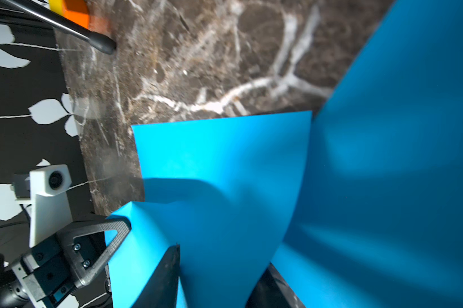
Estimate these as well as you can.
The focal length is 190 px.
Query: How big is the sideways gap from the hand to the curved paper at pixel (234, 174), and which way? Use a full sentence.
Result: The sideways correction needed to align the end effector with the curved paper at pixel (234, 174) is 1.5 cm right.
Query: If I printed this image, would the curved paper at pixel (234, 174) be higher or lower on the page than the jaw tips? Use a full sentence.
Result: In the image, the curved paper at pixel (234, 174) appears higher than the jaw tips.
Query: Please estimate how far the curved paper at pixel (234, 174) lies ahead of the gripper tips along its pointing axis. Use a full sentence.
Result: Depth-wise, along the approach, the curved paper at pixel (234, 174) lies in front of the fingers by 3.7 cm.
